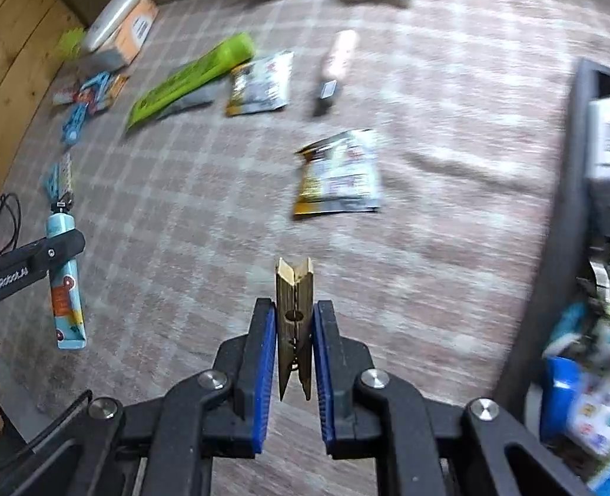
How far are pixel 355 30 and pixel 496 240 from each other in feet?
0.72

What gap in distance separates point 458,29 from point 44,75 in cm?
65.6

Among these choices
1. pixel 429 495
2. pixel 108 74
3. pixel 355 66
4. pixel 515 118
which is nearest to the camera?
pixel 429 495

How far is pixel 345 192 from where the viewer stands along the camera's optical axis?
0.24 metres

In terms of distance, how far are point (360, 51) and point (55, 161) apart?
0.41 meters

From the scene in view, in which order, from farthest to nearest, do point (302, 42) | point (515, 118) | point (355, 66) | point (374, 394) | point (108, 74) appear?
point (108, 74)
point (302, 42)
point (355, 66)
point (515, 118)
point (374, 394)

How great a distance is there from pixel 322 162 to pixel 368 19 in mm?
160

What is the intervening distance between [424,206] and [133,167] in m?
0.28

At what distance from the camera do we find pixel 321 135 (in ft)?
0.88

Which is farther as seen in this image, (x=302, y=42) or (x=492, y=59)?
(x=302, y=42)

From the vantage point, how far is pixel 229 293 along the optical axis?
25.9 cm

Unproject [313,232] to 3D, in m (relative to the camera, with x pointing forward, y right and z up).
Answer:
(0.250, 0.006, 0.010)

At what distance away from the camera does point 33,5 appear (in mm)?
400

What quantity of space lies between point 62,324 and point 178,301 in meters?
0.10

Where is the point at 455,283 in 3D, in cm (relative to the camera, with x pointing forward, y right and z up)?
(21.0, 9.3, -2.3)

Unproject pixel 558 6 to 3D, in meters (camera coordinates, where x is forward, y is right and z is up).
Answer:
(0.221, 0.243, 0.219)

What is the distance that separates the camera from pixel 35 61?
1.473ft

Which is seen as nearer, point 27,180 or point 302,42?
point 302,42

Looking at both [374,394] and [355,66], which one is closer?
[374,394]

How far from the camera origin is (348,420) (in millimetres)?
73

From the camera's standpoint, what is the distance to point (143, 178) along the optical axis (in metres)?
0.32

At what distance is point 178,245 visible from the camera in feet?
0.94

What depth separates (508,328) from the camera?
192mm
